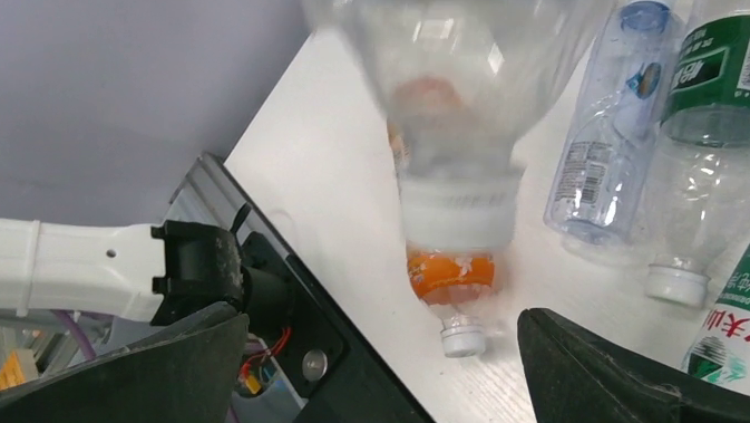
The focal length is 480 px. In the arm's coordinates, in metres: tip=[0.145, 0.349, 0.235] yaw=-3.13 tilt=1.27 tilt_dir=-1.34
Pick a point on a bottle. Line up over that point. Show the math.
Bottle: at (737, 68)
Where the gripper would land: (572, 373)
Gap right in the image ~ 0.122 m
Gap up in the image ~ 0.154 m
Image right, in the arm's axes = (cos(yaw), sin(yaw)) = (cos(-3.13), sin(-3.13)) = (-1.000, -0.012)
Image up, in the arm's axes = (-sin(yaw), cos(yaw)) = (0.012, -1.000)
Move = gap right * image right + gap up * image up = 0.122 * (-1.000, -0.012) + 0.154 * (0.012, -1.000) = (-0.120, -0.155) m
Target = tip + move = (0.145, 0.349) + (-0.120, -0.155) = (0.025, 0.194) m
Distance to move = sqrt((-0.120)**2 + (-0.155)**2) = 0.196 m
Already lined up (within 0.02 m)? 0.196 >= 0.02, so no
